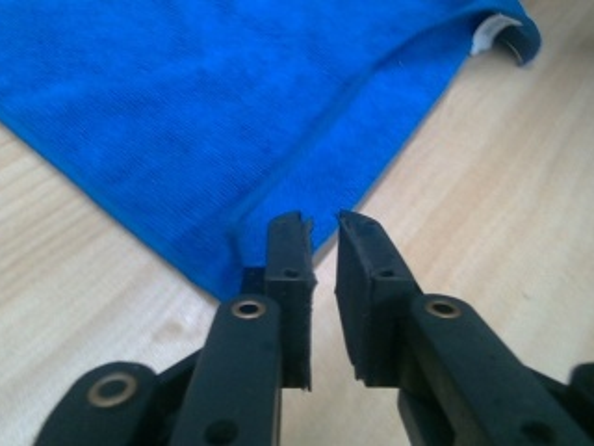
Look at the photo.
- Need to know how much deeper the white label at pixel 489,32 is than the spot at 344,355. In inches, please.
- 4.6 inches.
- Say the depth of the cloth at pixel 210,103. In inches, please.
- 8.1 inches.
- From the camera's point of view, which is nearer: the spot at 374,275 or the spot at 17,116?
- The spot at 374,275.
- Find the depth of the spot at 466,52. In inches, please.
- 10.4 inches.
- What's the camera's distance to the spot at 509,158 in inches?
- 8.7 inches.
